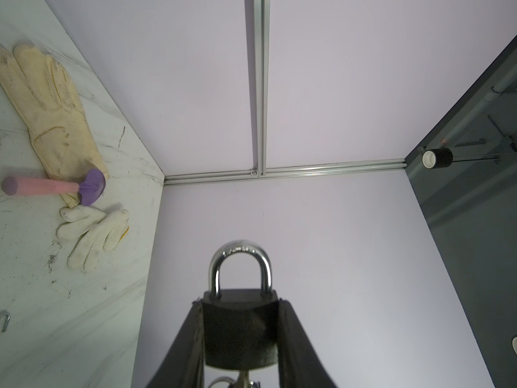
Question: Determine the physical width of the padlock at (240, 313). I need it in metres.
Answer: About 0.032 metres across.

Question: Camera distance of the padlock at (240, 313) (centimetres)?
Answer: The padlock at (240, 313) sits about 8.8 centimetres away.

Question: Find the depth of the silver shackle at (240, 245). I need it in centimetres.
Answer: 9.5 centimetres.

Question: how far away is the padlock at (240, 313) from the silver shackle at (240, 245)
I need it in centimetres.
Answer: About 2.5 centimetres.

